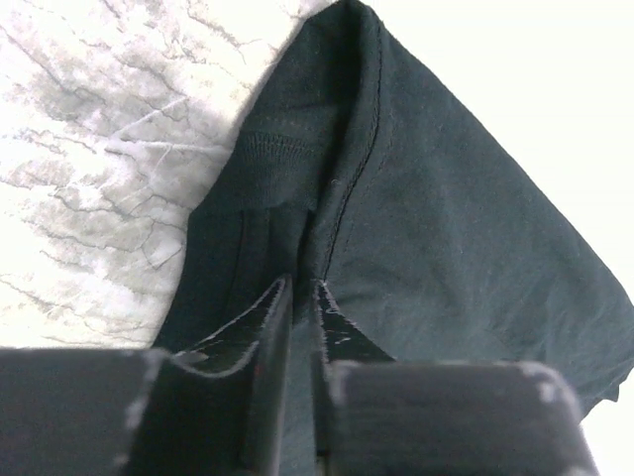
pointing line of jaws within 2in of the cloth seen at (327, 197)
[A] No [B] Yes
B
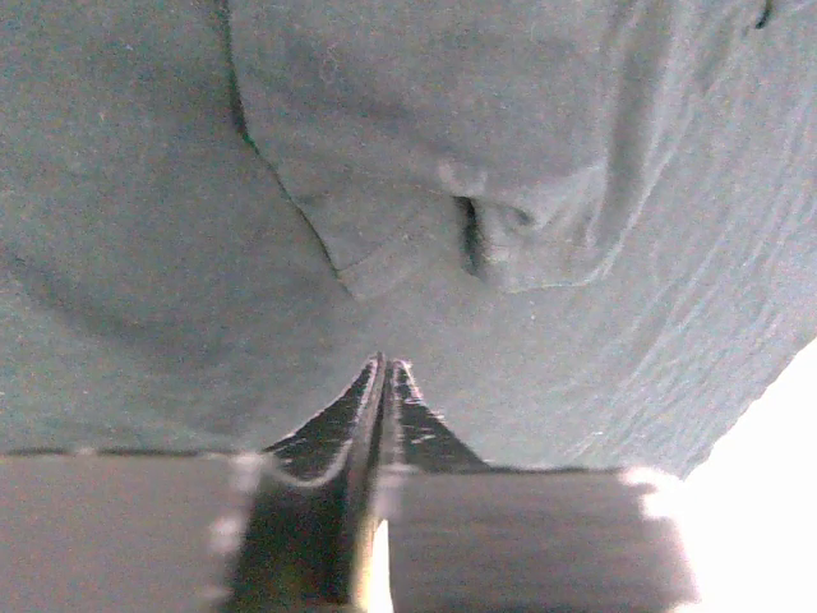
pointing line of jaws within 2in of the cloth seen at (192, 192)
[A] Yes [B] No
B
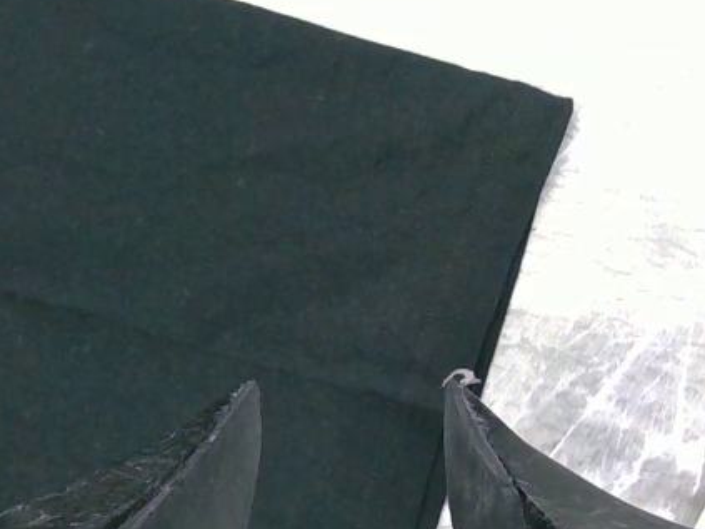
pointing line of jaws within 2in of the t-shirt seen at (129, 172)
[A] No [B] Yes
A
